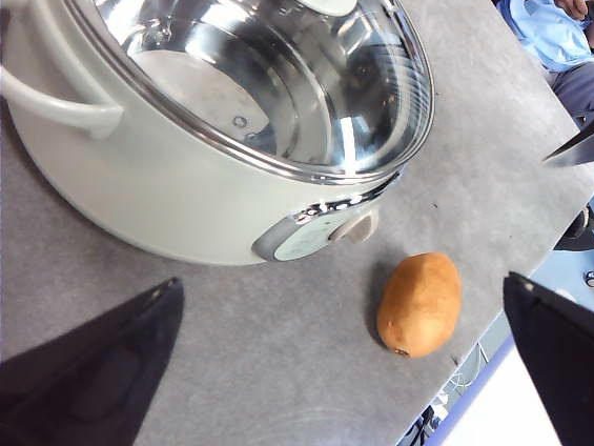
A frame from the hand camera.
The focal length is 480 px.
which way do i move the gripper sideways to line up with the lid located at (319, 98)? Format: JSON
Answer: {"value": "left"}
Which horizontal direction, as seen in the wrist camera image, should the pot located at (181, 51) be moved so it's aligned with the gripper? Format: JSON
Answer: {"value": "right"}
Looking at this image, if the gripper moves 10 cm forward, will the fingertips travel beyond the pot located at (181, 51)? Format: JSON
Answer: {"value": false}
